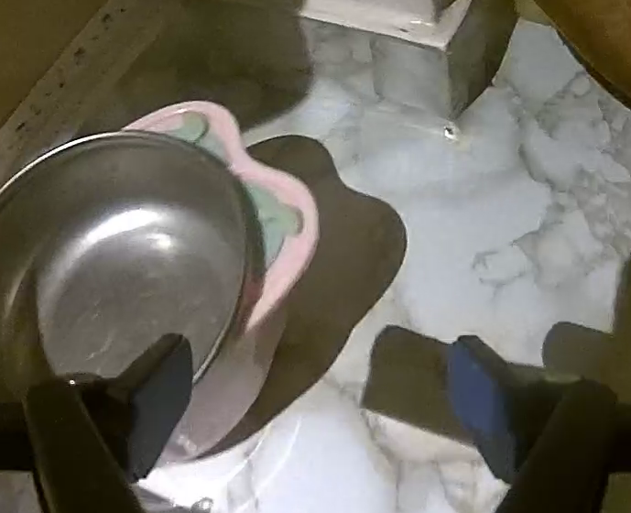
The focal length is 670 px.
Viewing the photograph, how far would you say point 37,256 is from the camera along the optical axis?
0.212m

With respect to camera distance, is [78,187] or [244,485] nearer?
[78,187]

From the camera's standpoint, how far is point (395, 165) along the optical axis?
31.0cm

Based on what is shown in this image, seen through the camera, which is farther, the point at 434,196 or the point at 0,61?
the point at 434,196

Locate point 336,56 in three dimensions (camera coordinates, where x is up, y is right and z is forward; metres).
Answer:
(0.092, 0.010, 0.307)

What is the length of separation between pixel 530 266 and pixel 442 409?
0.230 ft

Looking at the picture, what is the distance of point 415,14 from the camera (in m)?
0.273

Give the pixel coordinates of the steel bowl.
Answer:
[103,256]

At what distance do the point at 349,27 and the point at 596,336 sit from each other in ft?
0.546

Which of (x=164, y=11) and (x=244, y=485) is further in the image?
(x=164, y=11)

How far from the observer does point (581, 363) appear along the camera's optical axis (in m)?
0.249

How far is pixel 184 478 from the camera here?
0.852 feet

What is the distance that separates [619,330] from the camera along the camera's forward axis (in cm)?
25.1

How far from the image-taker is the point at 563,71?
1.035 ft

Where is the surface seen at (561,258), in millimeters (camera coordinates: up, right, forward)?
(-2, 102, 271)

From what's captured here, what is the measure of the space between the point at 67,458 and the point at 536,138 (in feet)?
0.894

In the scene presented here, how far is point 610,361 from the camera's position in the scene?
246mm

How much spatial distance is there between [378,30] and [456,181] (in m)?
0.075

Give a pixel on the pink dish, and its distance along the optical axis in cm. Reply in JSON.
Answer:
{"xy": [277, 226], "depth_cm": 20.6}
